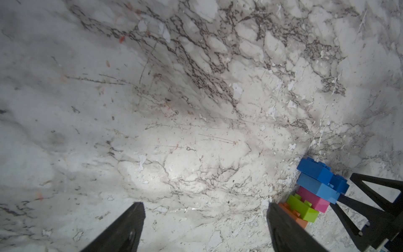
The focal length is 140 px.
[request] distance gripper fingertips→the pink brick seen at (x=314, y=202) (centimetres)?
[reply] 21.6
